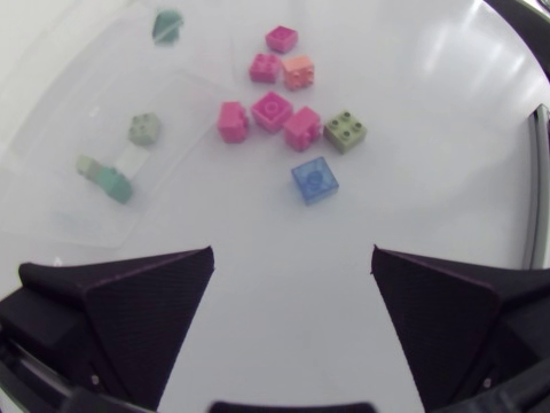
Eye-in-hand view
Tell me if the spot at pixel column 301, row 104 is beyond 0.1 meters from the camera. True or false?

true

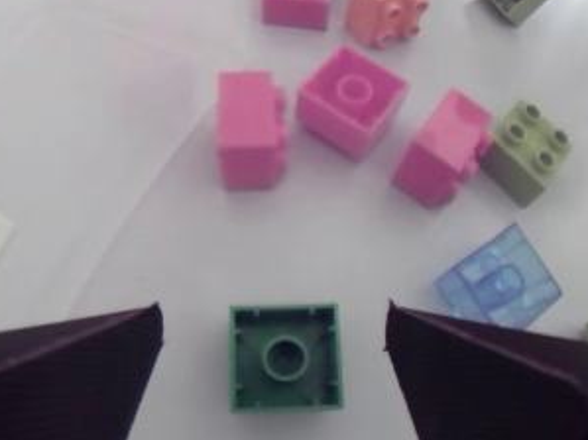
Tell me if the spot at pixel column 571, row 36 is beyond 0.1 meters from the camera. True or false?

true

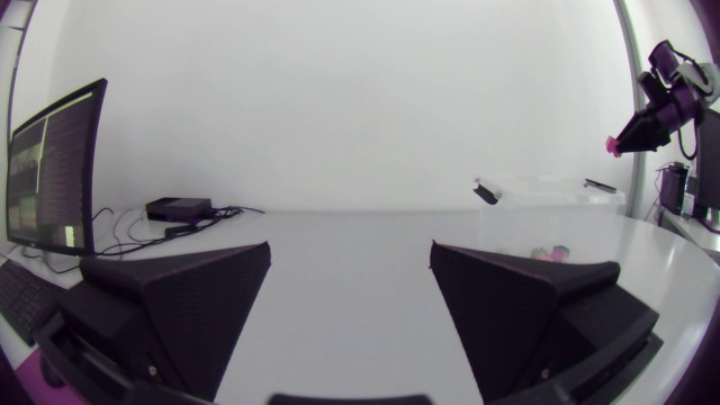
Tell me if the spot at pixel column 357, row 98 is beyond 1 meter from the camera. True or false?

false

